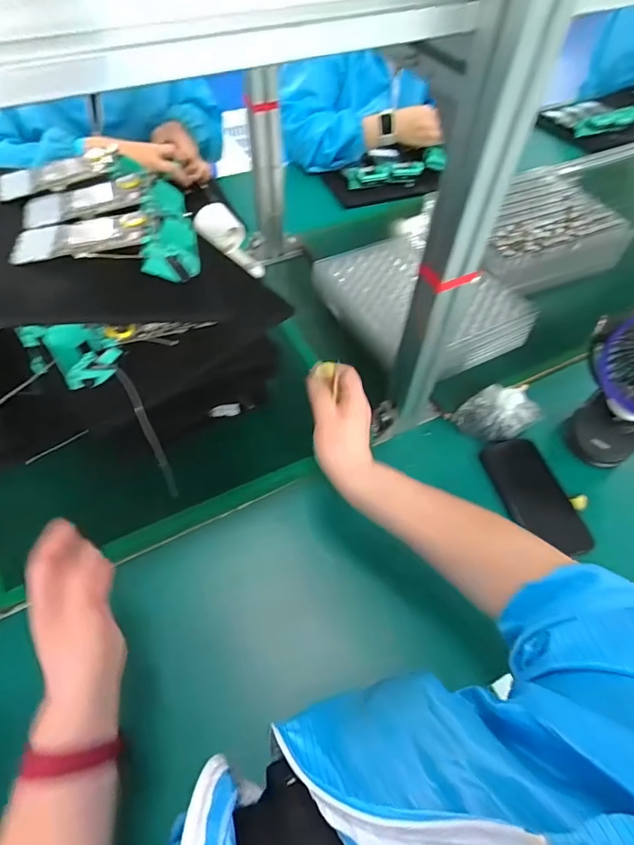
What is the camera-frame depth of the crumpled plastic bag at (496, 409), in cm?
60.9
